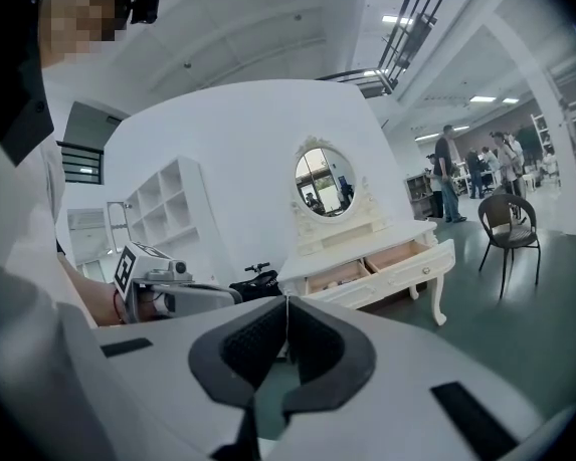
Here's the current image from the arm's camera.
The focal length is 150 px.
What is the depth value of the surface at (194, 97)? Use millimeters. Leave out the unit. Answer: 1248
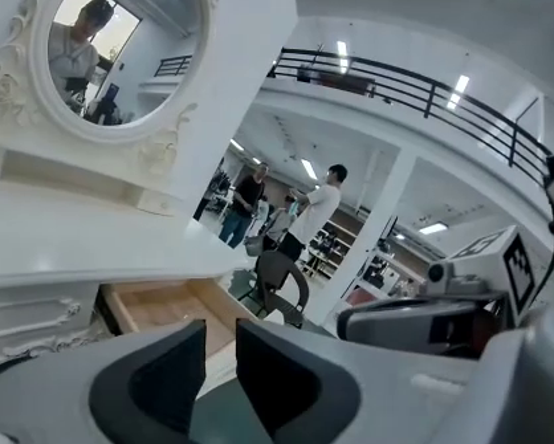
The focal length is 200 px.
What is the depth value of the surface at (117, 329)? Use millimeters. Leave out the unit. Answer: 239
